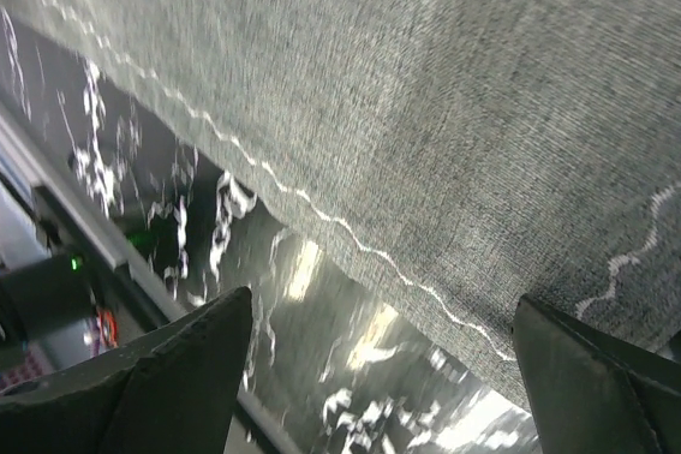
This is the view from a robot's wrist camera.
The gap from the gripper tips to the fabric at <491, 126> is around 0.063 metres.
